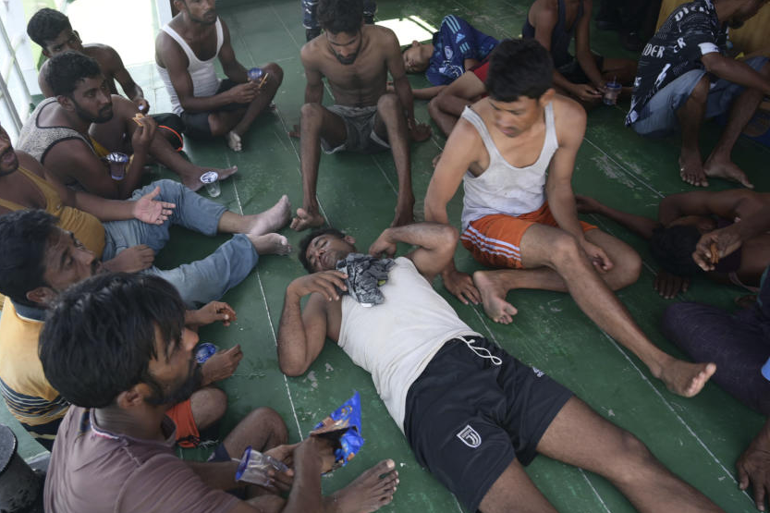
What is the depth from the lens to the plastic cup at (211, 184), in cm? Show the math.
Edges: (210, 170), (210, 197)
Actual size across the line of sight: about 17.5 cm
Apparent size = 197 - 170 = 27 px
Focal length: about 570 px
Depth = focal length * actual size / apparent size = 570 * 17.5 / 27 = 369.4 cm
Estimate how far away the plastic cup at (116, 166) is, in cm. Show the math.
Edges: (117, 152), (117, 180)
Actual size across the line of sight: about 16.5 cm
Apparent size = 180 - 152 = 28 px
Depth = focal length * actual size / apparent size = 570 * 16.5 / 28 = 335.9 cm
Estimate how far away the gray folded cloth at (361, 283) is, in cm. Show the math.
Edges: (337, 265), (393, 265)
Actual size across the line of sight: about 23.5 cm
Apparent size = 393 - 337 = 56 px
Depth = focal length * actual size / apparent size = 570 * 23.5 / 56 = 239.2 cm
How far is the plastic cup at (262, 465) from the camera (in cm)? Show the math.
Edges: (242, 456), (287, 473)
Actual size across the line of sight: about 14.4 cm
Apparent size = sqrt((287 - 242)^2 + (473 - 456)^2) = 48 px
Depth = focal length * actual size / apparent size = 570 * 14.4 / 48 = 171.0 cm
